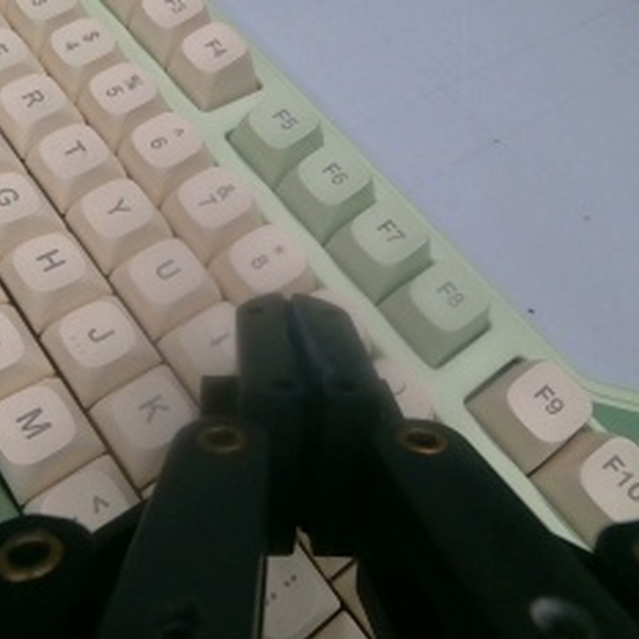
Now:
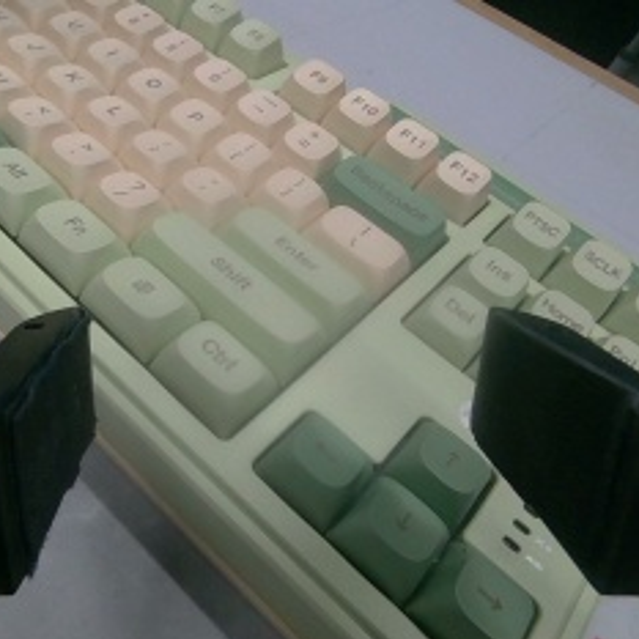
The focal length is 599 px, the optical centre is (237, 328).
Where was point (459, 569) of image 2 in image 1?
out of view
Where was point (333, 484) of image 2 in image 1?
out of view
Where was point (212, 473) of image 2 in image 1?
out of view
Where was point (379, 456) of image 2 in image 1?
out of view
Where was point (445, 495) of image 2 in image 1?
out of view
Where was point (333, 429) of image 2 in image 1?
out of view
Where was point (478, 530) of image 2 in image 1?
out of view
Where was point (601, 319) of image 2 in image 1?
out of view
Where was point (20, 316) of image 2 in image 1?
out of view
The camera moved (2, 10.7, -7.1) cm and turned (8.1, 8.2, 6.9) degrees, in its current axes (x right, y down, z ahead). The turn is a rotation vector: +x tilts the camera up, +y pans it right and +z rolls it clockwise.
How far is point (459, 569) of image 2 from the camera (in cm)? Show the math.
In image 1: out of view, so can't triangulate
Depth ≈ 10.8 cm
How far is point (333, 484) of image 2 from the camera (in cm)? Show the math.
In image 1: out of view, so can't triangulate
Depth ≈ 11.2 cm
